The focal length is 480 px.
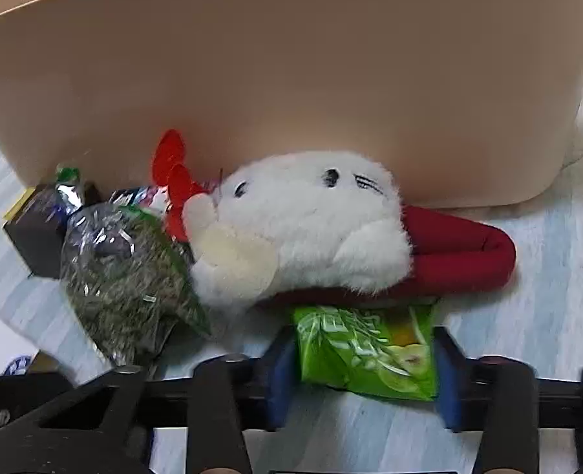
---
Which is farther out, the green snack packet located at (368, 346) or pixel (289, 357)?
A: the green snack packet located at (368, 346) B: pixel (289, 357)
A

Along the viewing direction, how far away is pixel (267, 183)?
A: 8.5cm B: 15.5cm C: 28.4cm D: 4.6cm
B

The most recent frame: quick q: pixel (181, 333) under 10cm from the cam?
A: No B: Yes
A

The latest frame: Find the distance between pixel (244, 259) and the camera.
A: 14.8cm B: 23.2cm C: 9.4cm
A

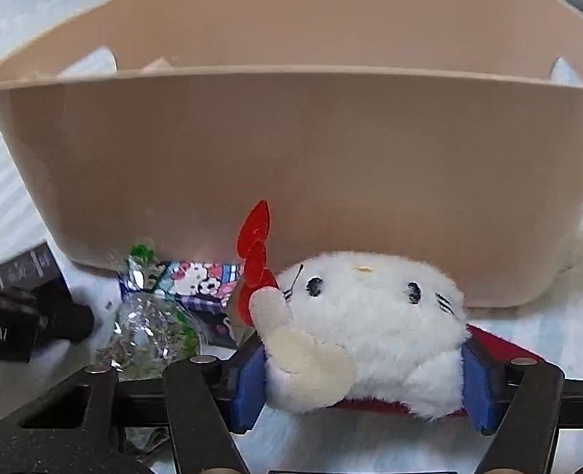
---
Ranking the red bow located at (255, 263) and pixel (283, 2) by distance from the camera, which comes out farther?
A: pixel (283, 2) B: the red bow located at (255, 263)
A

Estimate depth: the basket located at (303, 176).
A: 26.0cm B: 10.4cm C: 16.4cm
C

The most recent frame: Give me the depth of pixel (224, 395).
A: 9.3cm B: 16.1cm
A

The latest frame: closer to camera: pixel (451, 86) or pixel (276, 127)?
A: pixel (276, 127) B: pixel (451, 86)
B

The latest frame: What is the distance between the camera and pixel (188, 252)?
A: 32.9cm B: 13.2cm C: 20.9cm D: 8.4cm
C

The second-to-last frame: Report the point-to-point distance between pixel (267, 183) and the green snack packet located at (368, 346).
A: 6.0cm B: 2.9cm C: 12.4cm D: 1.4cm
A

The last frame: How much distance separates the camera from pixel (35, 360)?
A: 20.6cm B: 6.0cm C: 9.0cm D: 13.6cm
A

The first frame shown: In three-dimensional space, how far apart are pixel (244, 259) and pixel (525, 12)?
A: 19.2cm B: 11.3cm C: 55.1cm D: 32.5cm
B

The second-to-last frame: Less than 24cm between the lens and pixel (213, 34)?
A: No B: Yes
B

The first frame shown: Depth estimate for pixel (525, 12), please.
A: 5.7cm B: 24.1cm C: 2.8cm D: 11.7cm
D

